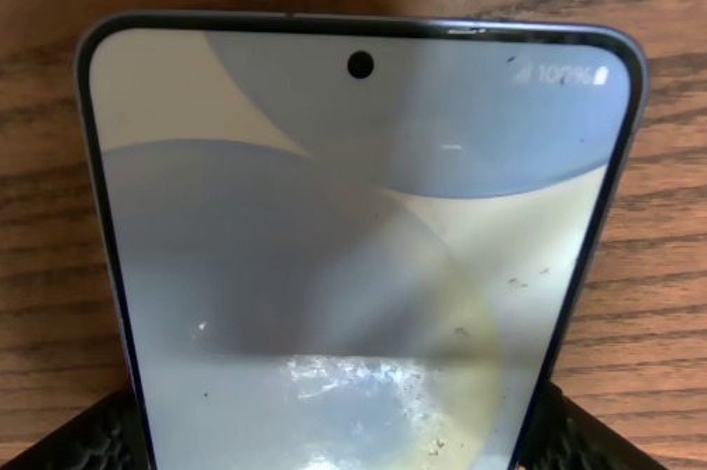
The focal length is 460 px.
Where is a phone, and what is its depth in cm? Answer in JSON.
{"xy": [357, 166], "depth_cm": 6.2}
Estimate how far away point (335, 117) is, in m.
0.059
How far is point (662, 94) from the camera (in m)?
0.068
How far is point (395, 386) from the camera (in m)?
0.081
